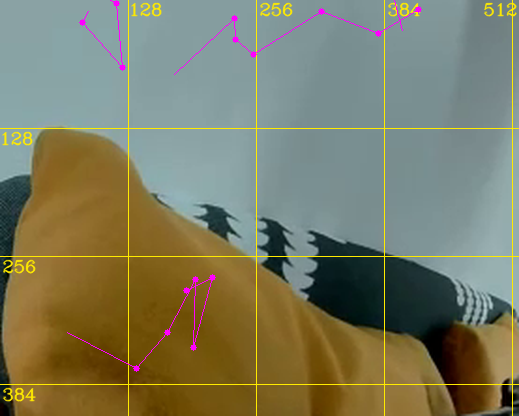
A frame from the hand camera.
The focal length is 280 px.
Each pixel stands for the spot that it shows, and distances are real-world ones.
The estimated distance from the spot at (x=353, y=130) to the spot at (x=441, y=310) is 399 mm.
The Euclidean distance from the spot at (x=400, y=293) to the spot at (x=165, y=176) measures 390 mm.
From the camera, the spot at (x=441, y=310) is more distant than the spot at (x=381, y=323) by 110 mm.
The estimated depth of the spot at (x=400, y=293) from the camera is 435 mm.
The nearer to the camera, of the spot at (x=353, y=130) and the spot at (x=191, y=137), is the spot at (x=191, y=137).
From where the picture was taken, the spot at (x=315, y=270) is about 332 mm away.
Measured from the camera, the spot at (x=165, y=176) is 279 mm away.
